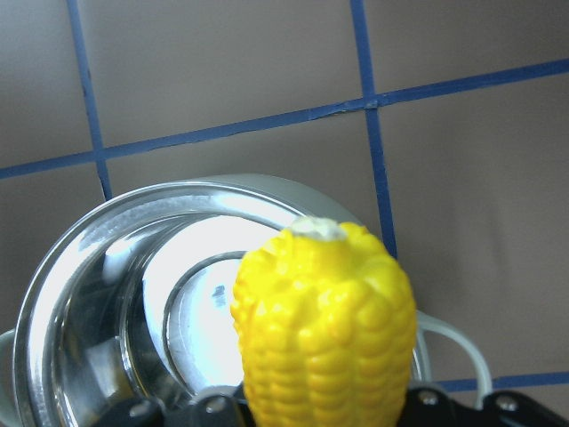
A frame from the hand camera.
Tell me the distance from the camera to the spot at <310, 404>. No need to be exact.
Somewhere near 93 millimeters.
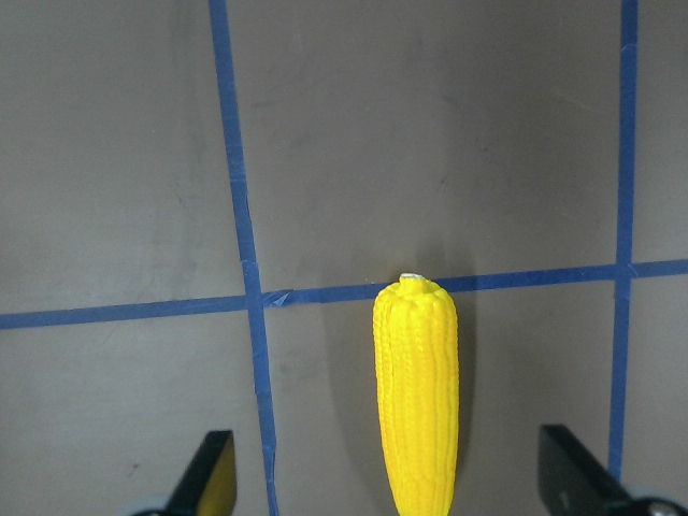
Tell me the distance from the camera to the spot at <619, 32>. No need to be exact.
Somewhere near 288 millimeters.
